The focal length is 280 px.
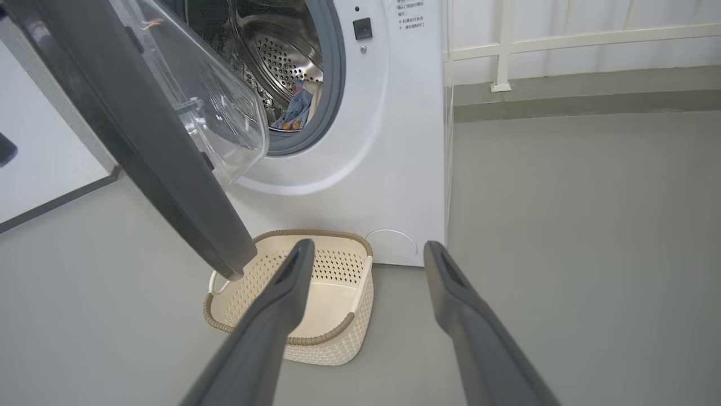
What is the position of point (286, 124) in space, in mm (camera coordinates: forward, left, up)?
(570, 150, 161)

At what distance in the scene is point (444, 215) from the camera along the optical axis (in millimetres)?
461

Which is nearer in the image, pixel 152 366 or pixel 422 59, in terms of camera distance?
pixel 422 59

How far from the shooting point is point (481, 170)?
0.80 metres

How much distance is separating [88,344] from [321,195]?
0.66 m

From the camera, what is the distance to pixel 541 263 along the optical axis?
0.52 m

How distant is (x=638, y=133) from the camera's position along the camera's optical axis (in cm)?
78.0

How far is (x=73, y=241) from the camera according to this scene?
3.365ft

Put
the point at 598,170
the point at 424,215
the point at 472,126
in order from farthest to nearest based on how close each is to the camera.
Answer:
the point at 472,126 > the point at 598,170 > the point at 424,215

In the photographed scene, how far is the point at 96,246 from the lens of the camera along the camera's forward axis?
0.95 m

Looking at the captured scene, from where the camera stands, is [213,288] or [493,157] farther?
[493,157]

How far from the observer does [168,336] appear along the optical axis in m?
0.58

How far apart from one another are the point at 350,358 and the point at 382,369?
2.10 inches

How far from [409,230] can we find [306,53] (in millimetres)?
504

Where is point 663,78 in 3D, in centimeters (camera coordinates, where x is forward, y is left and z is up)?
(87.7, -103.0, 42.2)

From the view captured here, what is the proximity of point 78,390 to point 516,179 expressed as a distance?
43.28 inches

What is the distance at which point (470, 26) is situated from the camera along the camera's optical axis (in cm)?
90.2
